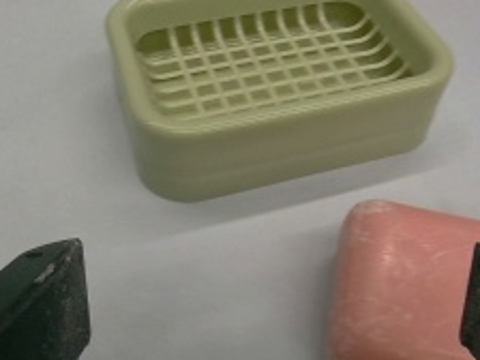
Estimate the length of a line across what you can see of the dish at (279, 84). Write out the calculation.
Actual size ≈ 12.2 cm
Edges: (123, 106), (445, 44)
Size in the image = √((445 - 123)² + (106 - 44)²) = 328 px
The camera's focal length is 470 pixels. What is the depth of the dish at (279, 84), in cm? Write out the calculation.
Distance from the camera = focal length × actual size / size in the image = 470 × 12.2 / 328 = 17.5 cm
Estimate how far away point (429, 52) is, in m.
0.174
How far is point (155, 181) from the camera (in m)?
0.168
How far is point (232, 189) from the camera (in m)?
0.174
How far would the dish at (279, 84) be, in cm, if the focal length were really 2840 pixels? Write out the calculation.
Distance from the camera = focal length × actual size / size in the image = 2840 × 12.2 / 328 = 105.6 cm
